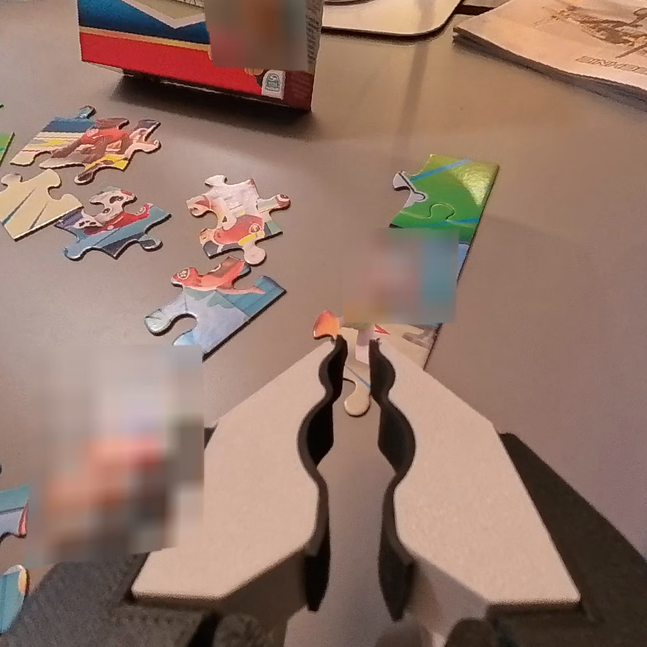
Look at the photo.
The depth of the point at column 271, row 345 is 22.1cm.
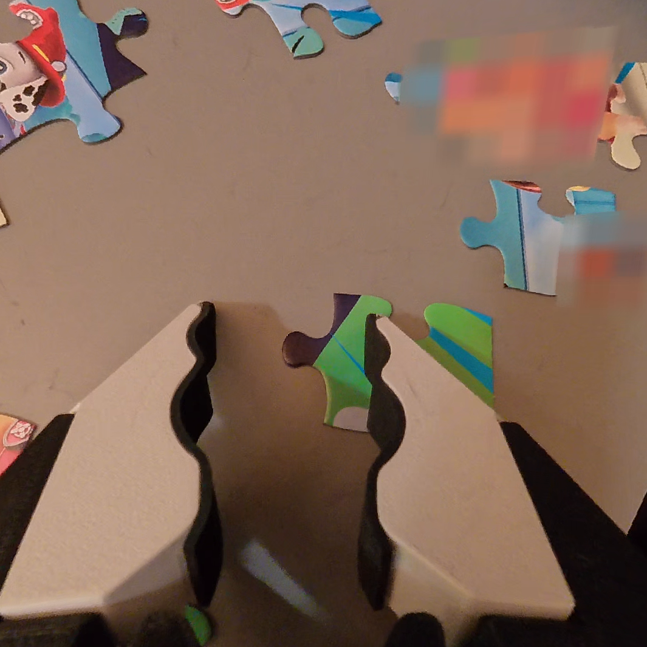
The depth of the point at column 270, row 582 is 13.0cm.
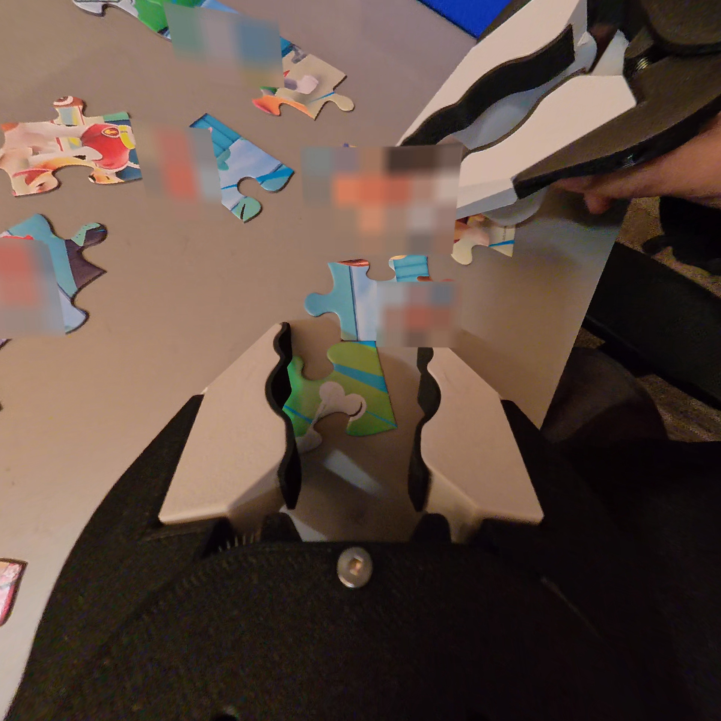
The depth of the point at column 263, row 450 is 7.5cm.
